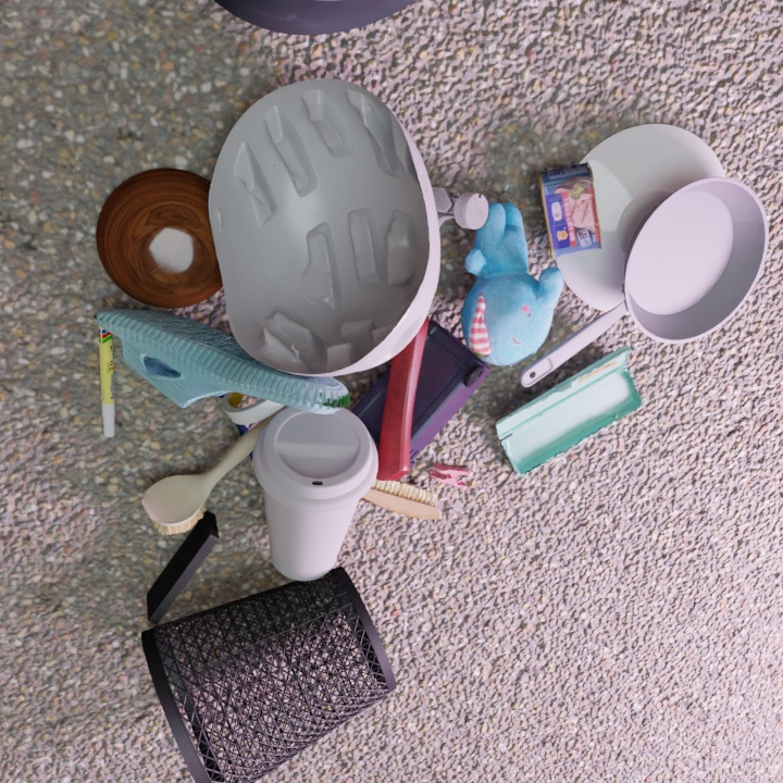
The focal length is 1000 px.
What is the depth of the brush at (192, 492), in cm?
111.7
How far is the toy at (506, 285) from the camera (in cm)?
109.8
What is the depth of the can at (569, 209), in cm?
111.4
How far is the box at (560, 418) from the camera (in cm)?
123.0
